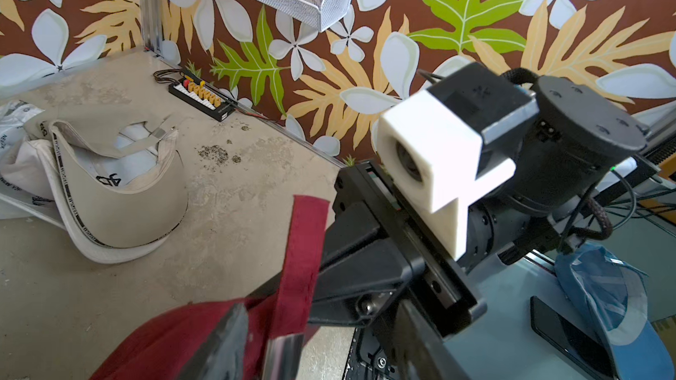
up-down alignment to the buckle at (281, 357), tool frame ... Down 3.8 centimeters.
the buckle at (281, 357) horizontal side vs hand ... Left.
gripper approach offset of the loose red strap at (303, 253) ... 2.8 centimeters.
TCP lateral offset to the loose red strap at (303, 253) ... Left 0.9 centimeters.
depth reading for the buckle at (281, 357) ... 12.1 centimeters.
